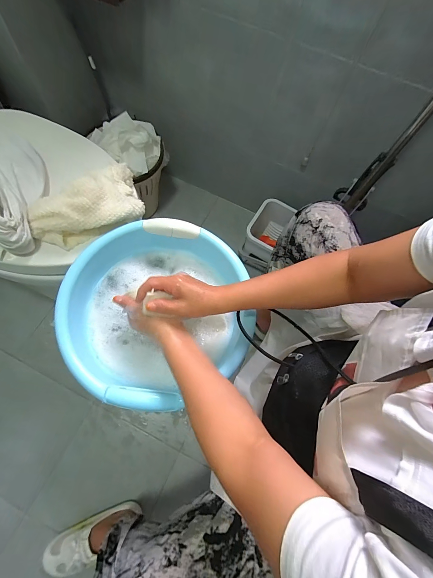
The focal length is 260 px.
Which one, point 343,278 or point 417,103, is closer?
point 343,278

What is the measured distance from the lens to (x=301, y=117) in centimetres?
72.4

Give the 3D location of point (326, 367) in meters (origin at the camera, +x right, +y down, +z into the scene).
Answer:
(0.149, 0.108, 0.365)

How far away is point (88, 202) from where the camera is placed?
0.455 meters

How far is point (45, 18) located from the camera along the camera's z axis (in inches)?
23.73

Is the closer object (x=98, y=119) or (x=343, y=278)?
(x=343, y=278)

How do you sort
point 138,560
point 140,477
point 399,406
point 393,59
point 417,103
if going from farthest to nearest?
point 393,59
point 140,477
point 417,103
point 138,560
point 399,406

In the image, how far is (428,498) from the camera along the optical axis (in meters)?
0.160

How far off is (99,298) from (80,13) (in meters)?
0.696

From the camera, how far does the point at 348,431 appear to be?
249 millimetres

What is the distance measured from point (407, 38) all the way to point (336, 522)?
1.143m

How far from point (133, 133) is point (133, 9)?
0.841 ft

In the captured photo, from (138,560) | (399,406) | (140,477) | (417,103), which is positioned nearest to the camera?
(399,406)

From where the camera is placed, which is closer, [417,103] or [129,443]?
[417,103]

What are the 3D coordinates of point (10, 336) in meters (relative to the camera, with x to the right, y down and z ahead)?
(-0.699, 0.161, 0.835)

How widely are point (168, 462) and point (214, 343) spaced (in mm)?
507

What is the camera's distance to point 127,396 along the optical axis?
0.400 metres

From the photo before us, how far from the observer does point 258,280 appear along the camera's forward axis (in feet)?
1.341

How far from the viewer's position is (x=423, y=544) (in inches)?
5.53

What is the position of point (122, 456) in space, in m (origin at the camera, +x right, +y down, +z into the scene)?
(-0.285, 0.498, 0.754)

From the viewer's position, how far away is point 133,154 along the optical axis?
780 mm

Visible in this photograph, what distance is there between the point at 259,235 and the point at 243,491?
3.104 ft

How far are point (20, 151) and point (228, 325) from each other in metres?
0.534
